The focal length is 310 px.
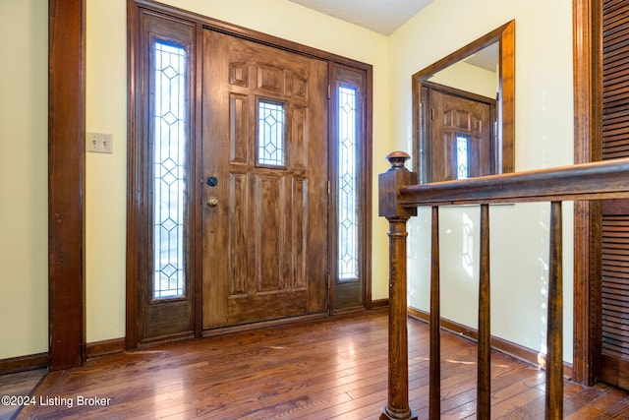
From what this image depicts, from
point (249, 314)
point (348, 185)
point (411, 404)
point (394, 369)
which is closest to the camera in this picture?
point (394, 369)

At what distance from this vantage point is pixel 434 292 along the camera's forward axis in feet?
2.98

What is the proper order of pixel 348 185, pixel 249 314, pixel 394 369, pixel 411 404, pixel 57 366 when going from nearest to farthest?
pixel 394 369 → pixel 411 404 → pixel 57 366 → pixel 249 314 → pixel 348 185

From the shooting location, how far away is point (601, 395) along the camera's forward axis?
1397 mm

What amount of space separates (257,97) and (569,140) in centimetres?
186

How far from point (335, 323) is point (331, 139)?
56.1 inches

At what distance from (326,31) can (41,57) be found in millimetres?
1867

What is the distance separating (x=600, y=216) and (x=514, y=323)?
0.73 metres

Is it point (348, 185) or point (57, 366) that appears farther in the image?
point (348, 185)

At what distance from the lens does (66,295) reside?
64.2 inches

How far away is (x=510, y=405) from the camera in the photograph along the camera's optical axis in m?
1.32

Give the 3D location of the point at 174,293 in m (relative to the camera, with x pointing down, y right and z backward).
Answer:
(0.53, -0.90, -2.00)

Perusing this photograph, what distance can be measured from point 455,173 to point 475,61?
0.74 metres

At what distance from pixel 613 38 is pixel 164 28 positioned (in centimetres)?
242

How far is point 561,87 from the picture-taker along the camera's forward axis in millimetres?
1602

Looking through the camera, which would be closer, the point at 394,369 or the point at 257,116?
the point at 394,369

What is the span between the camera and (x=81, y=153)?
1687 millimetres

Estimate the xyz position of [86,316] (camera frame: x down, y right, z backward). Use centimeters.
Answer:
(60, -129, -177)

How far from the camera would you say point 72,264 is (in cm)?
165

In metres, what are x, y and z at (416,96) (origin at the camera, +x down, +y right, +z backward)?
(-0.89, 0.80, -2.47)

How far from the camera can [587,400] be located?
1.37m

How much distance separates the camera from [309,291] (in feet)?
7.95

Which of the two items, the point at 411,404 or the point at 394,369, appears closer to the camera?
the point at 394,369
